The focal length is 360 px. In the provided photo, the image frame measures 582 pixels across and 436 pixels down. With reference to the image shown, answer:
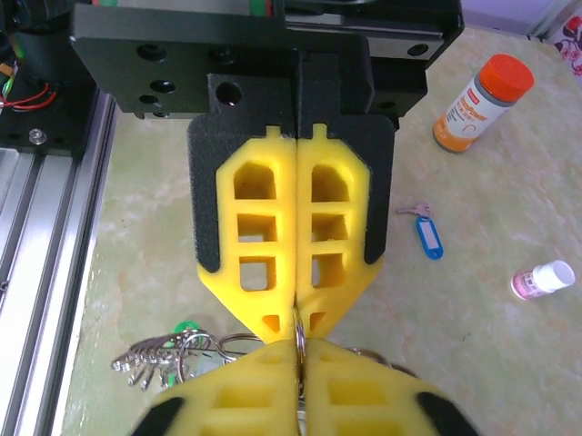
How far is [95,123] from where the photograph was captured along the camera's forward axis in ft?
1.126

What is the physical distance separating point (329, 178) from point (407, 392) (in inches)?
2.25

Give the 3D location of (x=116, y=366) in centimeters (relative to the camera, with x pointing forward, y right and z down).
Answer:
(25.0, -12.6, 10.6)

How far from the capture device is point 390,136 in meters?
0.095

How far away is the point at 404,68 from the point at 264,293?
0.275ft

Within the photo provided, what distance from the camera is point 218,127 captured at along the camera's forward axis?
87 mm

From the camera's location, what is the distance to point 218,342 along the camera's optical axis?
26.7 centimetres

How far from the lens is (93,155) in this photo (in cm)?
32.8

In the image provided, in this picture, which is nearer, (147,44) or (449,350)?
(147,44)

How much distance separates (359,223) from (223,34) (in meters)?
0.059

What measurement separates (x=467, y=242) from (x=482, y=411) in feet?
0.547

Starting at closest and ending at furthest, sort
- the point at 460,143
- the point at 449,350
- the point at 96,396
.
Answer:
1. the point at 96,396
2. the point at 449,350
3. the point at 460,143

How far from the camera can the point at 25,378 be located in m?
0.242

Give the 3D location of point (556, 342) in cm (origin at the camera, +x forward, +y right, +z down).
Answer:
(35.6, 26.7, 12.6)

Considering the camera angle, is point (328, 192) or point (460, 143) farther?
point (460, 143)

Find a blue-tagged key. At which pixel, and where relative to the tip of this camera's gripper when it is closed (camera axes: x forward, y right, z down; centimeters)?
(427, 237), offset (27.8, 13.9, -1.7)

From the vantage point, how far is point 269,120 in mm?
89

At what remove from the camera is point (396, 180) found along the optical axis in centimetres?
40.2
